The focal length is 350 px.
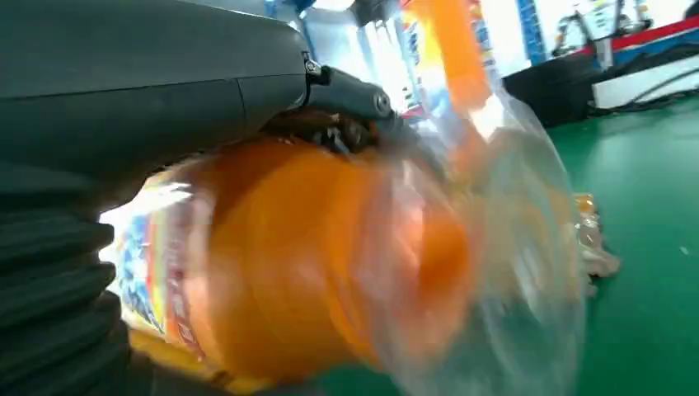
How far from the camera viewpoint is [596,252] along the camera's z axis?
0.157 metres

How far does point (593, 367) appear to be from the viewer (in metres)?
0.107

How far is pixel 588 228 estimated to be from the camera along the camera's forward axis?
175 millimetres

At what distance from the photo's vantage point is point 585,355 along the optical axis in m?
0.112

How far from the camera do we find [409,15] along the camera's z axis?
36.0 cm

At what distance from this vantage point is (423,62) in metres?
0.359

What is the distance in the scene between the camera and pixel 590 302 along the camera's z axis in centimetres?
13.6

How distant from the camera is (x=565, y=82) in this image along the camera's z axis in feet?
1.639
